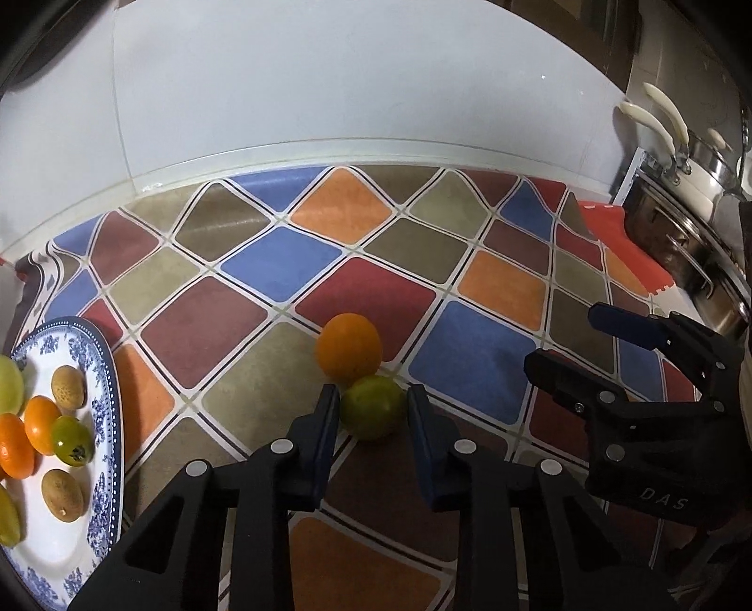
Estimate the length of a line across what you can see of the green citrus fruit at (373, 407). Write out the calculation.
True size ≈ 2.9 cm
Endpoints: (373, 374), (373, 441)
Apparent size = 441 − 374 = 67 px
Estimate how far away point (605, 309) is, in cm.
13.9
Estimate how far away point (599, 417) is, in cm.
7.7
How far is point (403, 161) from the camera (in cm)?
24.5
